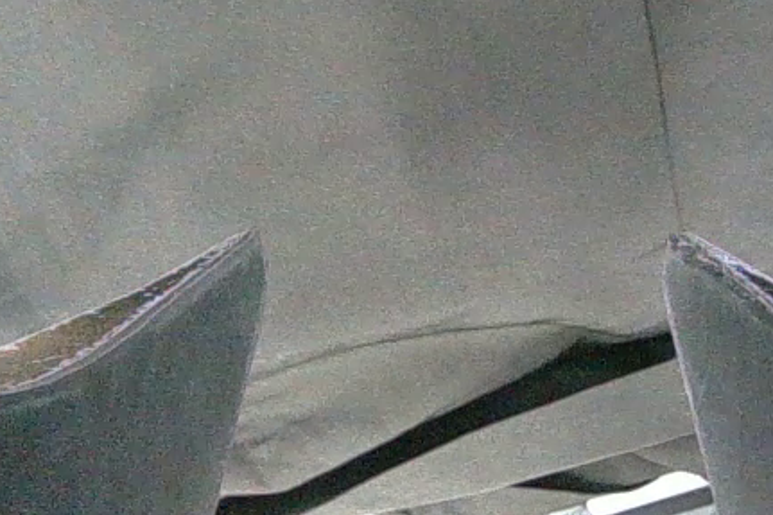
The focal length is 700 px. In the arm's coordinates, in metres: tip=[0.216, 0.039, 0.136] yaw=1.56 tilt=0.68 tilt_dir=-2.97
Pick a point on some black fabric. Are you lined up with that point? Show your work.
Black fabric: pixel (465, 20)
Going straight down, the gripper lands at: (492, 193)
Offset right in the picture: about -0.007 m
Offset up in the picture: about 0.050 m
Picture right, in the arm's axes = (cos(yaw), sin(yaw)) = (cos(1.56), sin(1.56)) = (0.011, 1.000)
Picture up, in the arm's axes = (-sin(yaw), cos(yaw)) = (-1.000, 0.011)
Move = offset right * picture right + offset up * picture up = -0.007 * (0.011, 1.000) + 0.050 * (-1.000, 0.011) = (-0.050, -0.006) m
New position = tip + move = (0.216, 0.039) + (-0.050, -0.006) = (0.166, 0.033) m
Distance to move = sqrt((-0.050)^2 + (-0.006)^2) = 0.050 m
Lined up (within 0.02 m)? 0.050 >= 0.02, so no
